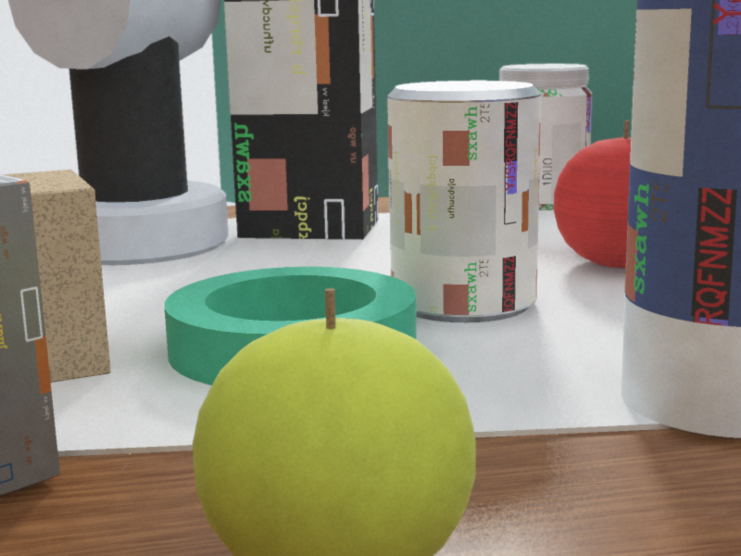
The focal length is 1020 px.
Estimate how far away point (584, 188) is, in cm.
56.1
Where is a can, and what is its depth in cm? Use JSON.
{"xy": [465, 196], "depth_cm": 47.3}
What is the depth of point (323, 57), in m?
0.652
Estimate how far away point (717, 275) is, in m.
0.343
